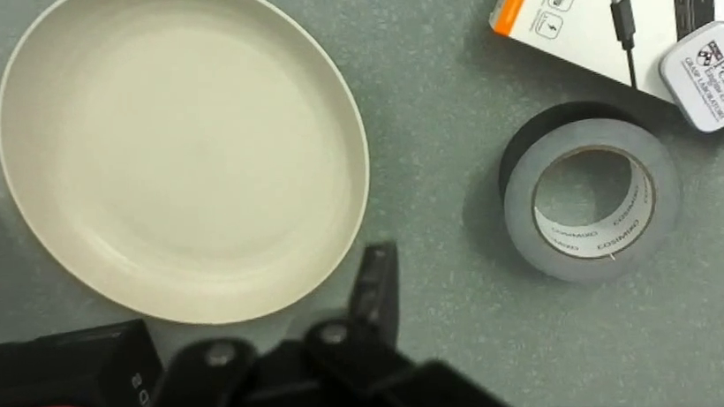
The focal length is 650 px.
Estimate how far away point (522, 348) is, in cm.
52.8
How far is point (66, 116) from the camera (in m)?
0.456
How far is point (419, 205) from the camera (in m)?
0.484
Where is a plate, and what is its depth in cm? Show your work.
Pixel: (184, 155)
Opposite edges: (27, 30), (338, 263)
Size in pixels = √((338 − 27)² + (263 − 30)²) = 389 px
Actual size ≈ 25.2 cm
Depth = focal length × actual size ÷ size in pixels = 650 × 25.2 ÷ 389 = 42.1 cm
